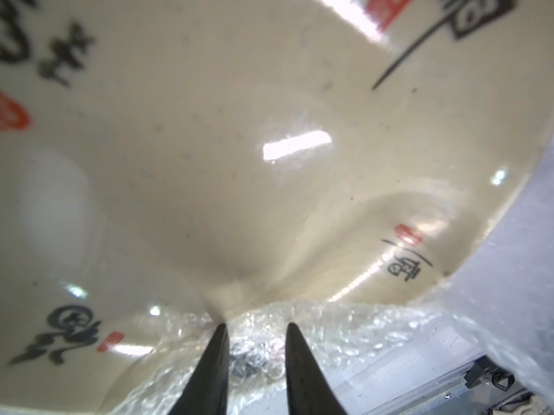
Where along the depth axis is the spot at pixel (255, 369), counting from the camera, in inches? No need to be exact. 5 inches
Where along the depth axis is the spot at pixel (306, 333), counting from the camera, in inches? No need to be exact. 5 inches
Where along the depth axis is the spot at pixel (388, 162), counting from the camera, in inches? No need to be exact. 3 inches
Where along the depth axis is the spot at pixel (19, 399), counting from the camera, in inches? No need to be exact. 3 inches
